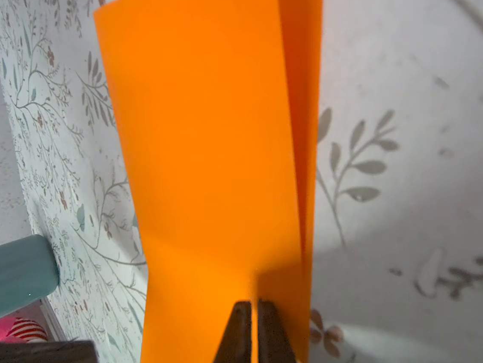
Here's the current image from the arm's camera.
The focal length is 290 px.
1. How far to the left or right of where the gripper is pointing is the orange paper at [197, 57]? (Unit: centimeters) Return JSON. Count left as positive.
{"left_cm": 1.7}
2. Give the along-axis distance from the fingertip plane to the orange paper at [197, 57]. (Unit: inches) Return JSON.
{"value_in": 1.3}
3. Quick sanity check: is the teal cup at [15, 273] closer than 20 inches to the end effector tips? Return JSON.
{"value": true}
